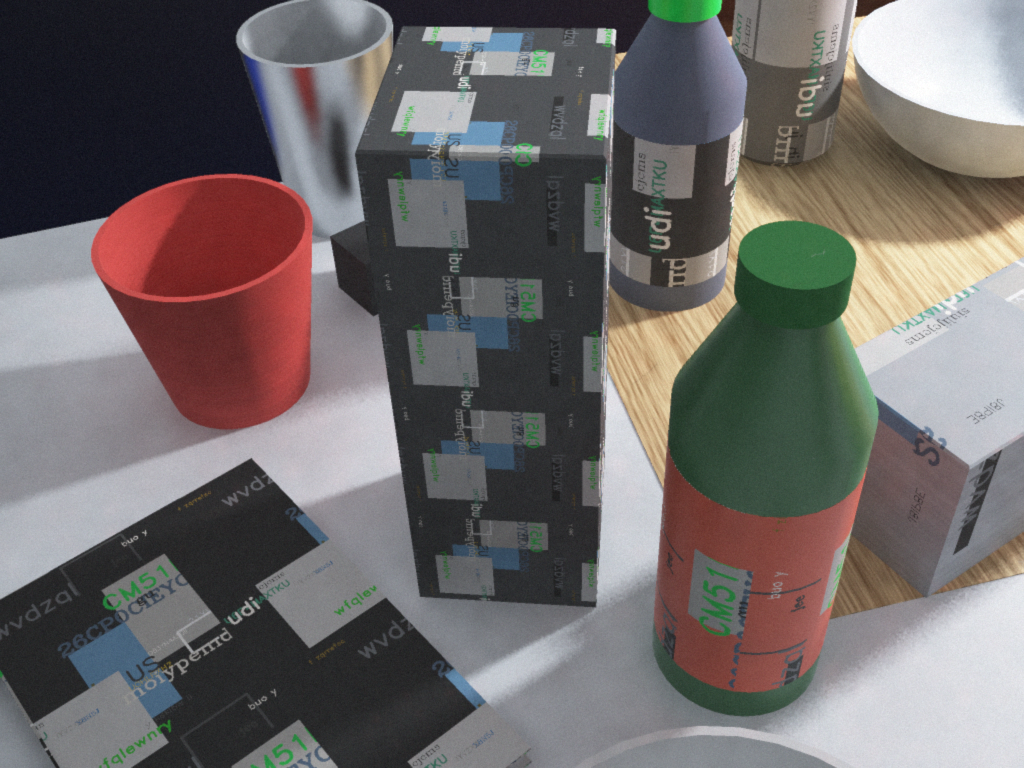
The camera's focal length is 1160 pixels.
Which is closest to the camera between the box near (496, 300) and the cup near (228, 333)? The box.
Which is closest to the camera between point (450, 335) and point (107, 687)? Point (450, 335).
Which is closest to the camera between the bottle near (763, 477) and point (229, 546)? The bottle near (763, 477).
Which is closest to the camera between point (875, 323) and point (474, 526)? Point (474, 526).
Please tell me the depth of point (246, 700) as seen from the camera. 39.8cm.
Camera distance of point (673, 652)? 39.3cm.
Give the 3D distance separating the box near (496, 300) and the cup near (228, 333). 16.6cm.
